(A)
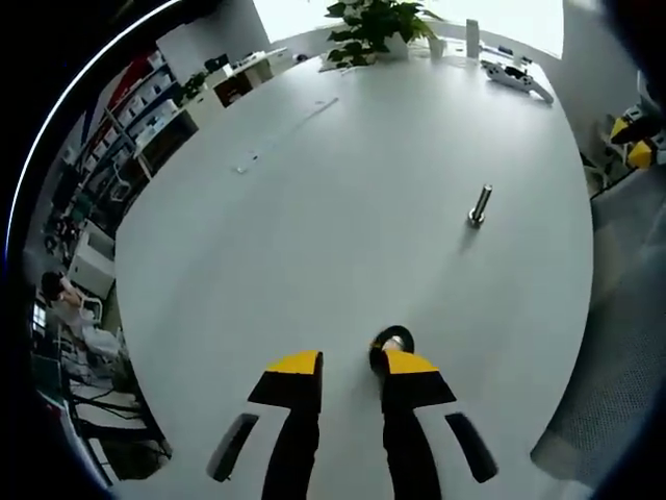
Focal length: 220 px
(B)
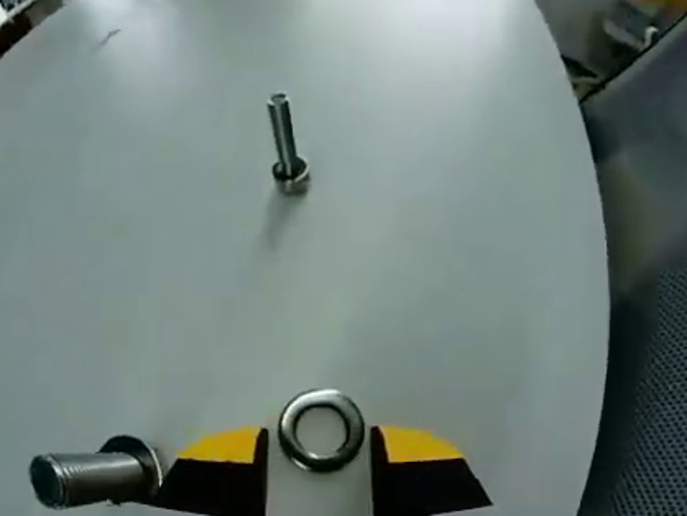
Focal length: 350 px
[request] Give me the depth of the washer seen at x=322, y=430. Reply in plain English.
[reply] Depth: 5.3 inches.
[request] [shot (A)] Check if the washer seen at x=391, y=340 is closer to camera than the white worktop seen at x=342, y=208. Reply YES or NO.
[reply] YES
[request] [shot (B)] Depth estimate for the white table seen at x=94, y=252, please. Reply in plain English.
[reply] I'd estimate 6.8 inches.
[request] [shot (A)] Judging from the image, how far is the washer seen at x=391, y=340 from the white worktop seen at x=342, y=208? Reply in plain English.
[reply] Around 6.5 inches, point to point.
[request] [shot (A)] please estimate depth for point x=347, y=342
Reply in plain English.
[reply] Its depth is about 7.8 inches.
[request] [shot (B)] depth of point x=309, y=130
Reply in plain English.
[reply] Maybe 8.4 inches.
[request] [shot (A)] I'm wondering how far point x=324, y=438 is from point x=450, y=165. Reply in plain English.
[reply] roughly 14.3 inches
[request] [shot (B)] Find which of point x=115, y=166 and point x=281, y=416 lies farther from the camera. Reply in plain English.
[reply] It's point x=115, y=166.
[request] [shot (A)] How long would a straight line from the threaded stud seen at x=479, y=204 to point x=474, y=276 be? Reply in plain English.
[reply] That's roughly 2.9 inches.
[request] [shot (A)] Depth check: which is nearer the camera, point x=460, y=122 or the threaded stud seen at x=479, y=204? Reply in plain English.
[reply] the threaded stud seen at x=479, y=204
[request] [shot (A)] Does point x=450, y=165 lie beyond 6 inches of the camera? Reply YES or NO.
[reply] YES
